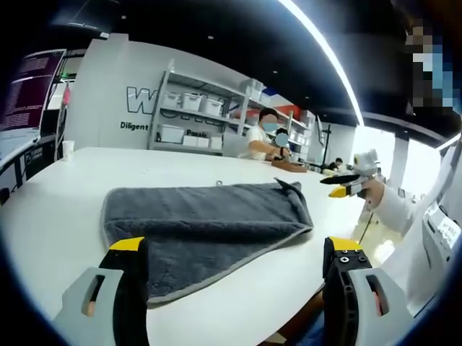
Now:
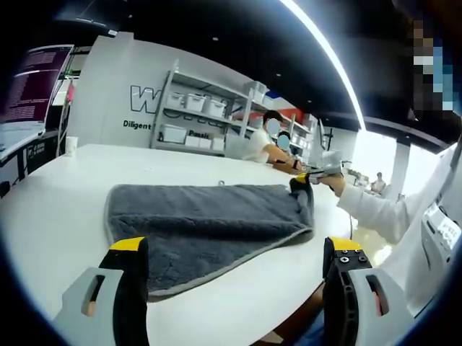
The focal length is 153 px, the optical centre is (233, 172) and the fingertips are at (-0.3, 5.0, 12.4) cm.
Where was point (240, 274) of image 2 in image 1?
[239, 278]
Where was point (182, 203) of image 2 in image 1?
[178, 206]
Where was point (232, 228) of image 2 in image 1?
[230, 230]
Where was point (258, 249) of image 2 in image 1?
[257, 251]
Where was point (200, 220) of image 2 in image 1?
[196, 223]
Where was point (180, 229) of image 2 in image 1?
[176, 233]
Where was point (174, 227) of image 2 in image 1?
[170, 231]
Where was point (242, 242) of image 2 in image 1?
[241, 245]
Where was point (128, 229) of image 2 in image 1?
[124, 235]
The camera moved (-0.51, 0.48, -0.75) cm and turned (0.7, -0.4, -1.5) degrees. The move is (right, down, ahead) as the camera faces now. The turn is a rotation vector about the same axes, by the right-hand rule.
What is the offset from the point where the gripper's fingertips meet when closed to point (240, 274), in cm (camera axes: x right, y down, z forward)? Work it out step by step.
Same point in image 1: (239, 278)
Lens distortion: too large to triangulate
Depth by eye ≈ 16.8 cm
Right of the camera ≈ 0.9 cm
Down from the camera ≈ 13.5 cm
From the fingertips = (right, down, depth) − fingertips = (0.9, 13.5, 16.8) − (-0.3, 5.0, 12.4) = (1.2, 8.5, 4.4) cm
If I closed now, would that point be between the fingertips? no
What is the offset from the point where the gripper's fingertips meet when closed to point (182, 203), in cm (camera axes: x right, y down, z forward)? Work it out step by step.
Same point in image 1: (178, 206)
Lens distortion: small
Corrected for the turn = (178, 206) rotated by (-0.7, 0.4, 1.5) degrees = (178, 206)
Disparity in x = 178 − 182 = -4 px, too small to triangulate
Depth by eye ≈ 32.3 cm
Right of the camera ≈ -11.5 cm
Down from the camera ≈ 7.0 cm
From the fingertips = (right, down, depth) − fingertips = (-11.5, 7.0, 32.3) − (-0.3, 5.0, 12.4) = (-11.2, 2.0, 19.9) cm
If I closed now, would that point be between the fingertips? no
